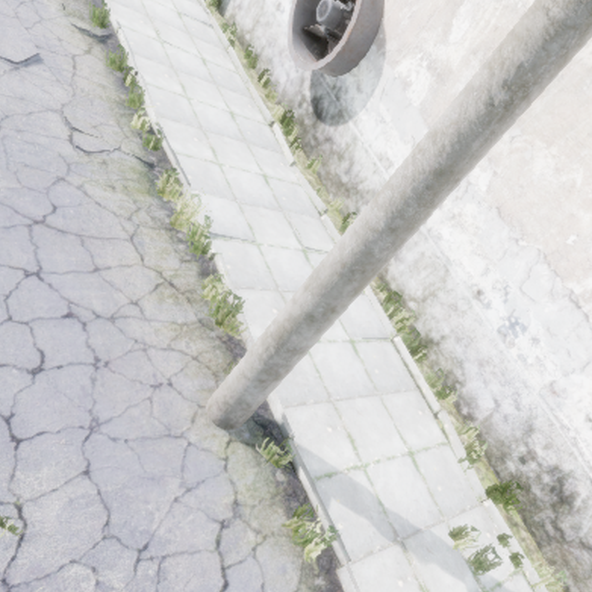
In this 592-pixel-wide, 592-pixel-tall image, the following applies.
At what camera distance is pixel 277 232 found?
8785 mm

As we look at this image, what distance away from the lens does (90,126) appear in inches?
308

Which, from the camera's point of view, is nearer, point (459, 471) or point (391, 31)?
point (459, 471)

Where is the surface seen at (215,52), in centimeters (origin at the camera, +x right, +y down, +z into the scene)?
(-192, -583, 1267)

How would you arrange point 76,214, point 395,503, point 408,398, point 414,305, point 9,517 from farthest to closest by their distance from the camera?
1. point 414,305
2. point 408,398
3. point 76,214
4. point 395,503
5. point 9,517

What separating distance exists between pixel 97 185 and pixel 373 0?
6.41m

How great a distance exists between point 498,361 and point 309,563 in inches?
179

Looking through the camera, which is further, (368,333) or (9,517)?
(368,333)

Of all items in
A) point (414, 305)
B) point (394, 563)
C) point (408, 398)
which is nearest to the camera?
point (394, 563)

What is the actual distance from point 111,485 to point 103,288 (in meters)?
2.44

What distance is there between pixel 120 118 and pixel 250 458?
6.12 meters

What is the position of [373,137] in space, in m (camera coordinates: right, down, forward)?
(1.56, -3.08, 9.99)

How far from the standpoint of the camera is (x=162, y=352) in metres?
5.71

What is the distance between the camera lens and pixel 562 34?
9.28 feet

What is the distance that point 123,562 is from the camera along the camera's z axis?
3.97m

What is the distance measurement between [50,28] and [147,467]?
324 inches

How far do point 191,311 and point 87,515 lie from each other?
2.90m

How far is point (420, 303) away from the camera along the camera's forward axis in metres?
8.85

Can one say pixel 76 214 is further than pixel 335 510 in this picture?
Yes

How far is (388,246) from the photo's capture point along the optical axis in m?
3.77

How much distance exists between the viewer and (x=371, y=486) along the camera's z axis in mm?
5972

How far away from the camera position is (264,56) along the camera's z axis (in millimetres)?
13037

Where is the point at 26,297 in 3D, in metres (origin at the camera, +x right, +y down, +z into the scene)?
(-2.85, 0.05, 5.27)
